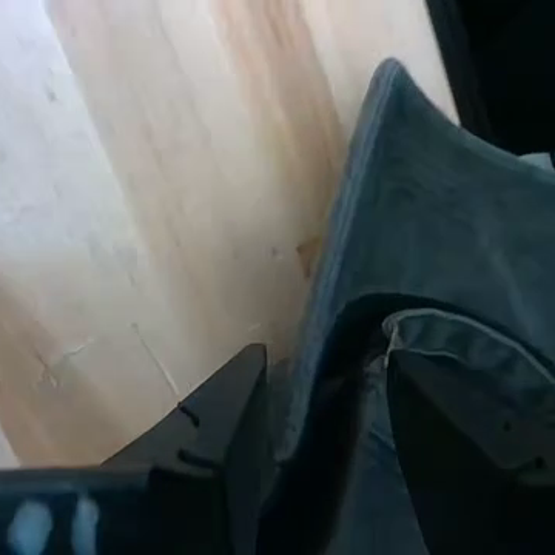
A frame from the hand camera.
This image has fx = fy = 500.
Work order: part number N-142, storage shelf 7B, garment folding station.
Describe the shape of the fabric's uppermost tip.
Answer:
It comes to a slightly rounded point.
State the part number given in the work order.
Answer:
N-142
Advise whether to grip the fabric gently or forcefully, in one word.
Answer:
Gently
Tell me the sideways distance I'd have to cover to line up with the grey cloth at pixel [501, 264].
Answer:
6.6 centimetres right
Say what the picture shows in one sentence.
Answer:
A dark grey-blue piece of fabric with stitched edges lies folded on a pale wooden surface, with dark gripper fingers in front of it.
